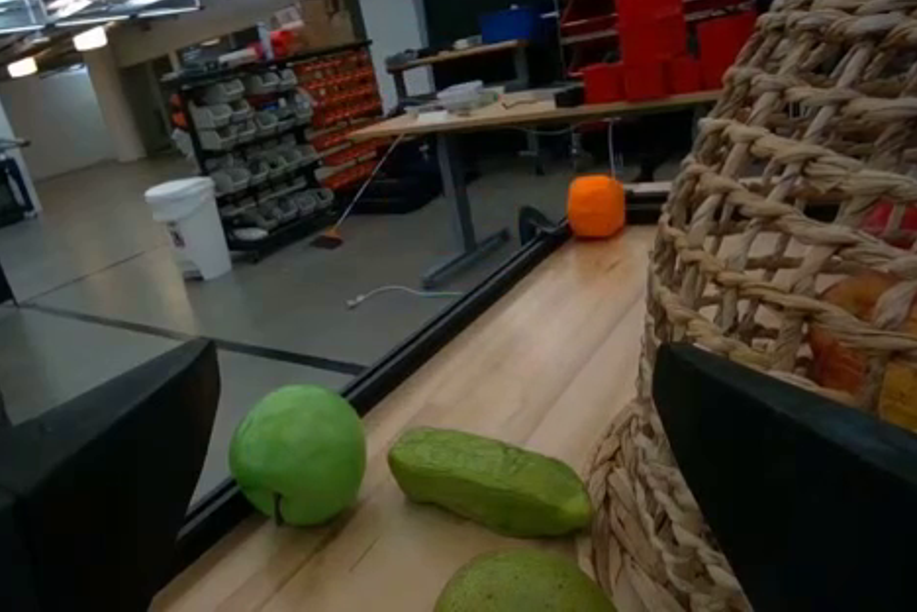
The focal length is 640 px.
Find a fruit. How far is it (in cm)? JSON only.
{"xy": [298, 442], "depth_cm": 35.9}
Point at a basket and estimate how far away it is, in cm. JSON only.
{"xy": [861, 120], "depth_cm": 18.5}
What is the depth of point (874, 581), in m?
0.066
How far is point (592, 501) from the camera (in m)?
0.330
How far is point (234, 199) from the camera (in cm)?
416.7
